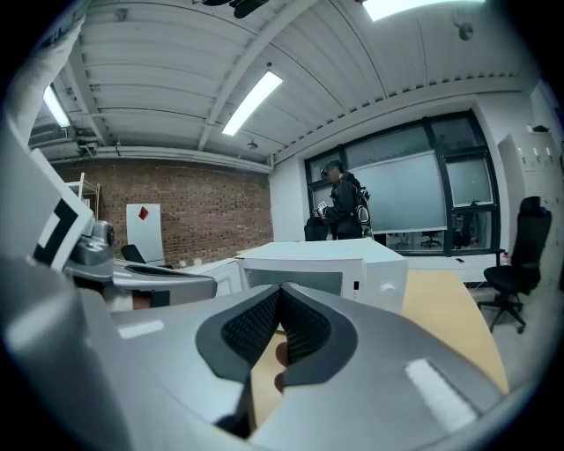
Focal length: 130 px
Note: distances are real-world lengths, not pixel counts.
- the spot at pixel (367, 186) to the spot at pixel (397, 216) straight line: 2.4 feet
- distance the spot at pixel (230, 235) to the spot at pixel (238, 259): 10.1 feet
- the spot at pixel (354, 200)–the spot at pixel (263, 296) distance: 4.7 feet
- depth order the spot at pixel (397, 216) vs the spot at pixel (230, 235) - farther: the spot at pixel (230, 235)
- the spot at pixel (238, 259) camera depth: 1.2 feet
